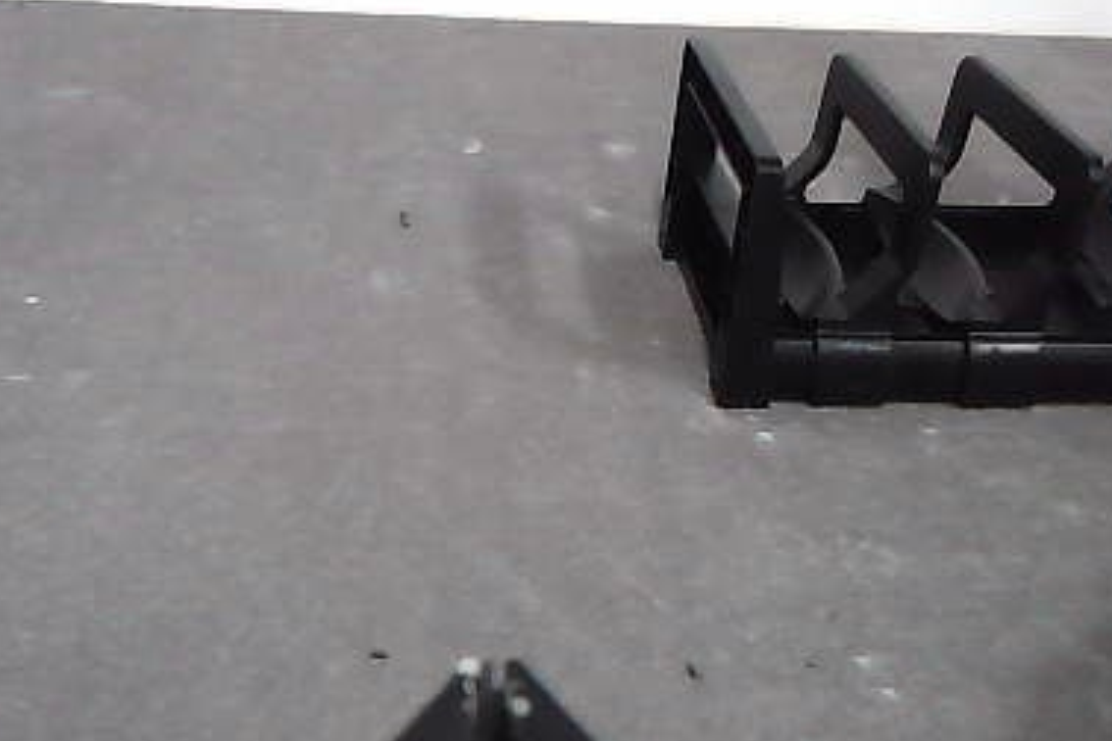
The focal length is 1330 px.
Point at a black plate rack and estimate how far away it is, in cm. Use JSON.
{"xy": [886, 295], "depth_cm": 40.2}
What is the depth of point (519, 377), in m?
0.412
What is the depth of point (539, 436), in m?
0.385
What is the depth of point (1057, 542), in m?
0.355
